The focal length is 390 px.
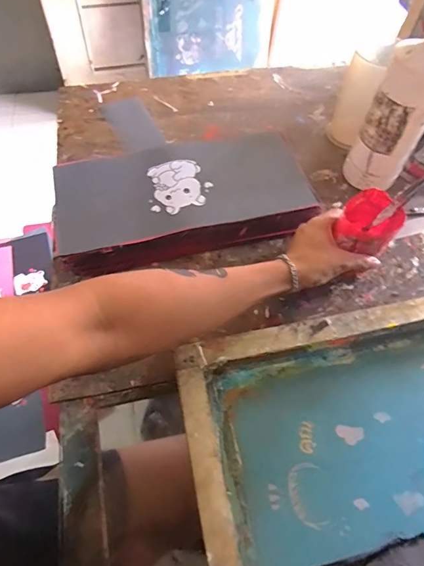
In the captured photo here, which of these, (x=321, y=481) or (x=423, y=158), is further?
(x=423, y=158)

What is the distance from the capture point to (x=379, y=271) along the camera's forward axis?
550mm

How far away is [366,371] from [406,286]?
0.147 metres

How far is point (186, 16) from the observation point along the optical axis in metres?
1.265

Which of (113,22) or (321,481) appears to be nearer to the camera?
(321,481)

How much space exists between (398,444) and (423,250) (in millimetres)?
283

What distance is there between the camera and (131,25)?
132.8 cm

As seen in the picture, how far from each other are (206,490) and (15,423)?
2.942ft

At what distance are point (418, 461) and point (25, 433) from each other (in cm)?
100.4

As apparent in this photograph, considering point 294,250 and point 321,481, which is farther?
point 294,250

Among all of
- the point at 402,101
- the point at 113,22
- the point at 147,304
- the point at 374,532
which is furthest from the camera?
the point at 113,22

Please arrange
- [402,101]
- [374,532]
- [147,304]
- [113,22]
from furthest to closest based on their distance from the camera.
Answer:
1. [113,22]
2. [402,101]
3. [374,532]
4. [147,304]

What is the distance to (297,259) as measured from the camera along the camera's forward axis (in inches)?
17.91

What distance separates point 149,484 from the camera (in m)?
0.495

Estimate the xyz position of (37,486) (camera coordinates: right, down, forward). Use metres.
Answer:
(-0.203, 0.235, 0.462)

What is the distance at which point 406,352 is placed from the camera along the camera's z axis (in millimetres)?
491

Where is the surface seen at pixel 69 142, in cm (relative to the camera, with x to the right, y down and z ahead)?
(-24.3, -24.1, 65.0)

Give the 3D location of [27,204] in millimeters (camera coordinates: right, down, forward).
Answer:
(-889, -382, 1849)

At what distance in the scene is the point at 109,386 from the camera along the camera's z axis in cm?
46.1

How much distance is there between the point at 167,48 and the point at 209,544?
1439 millimetres

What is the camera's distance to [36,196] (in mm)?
1846

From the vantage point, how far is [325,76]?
0.781m

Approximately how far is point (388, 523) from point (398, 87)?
1.620ft
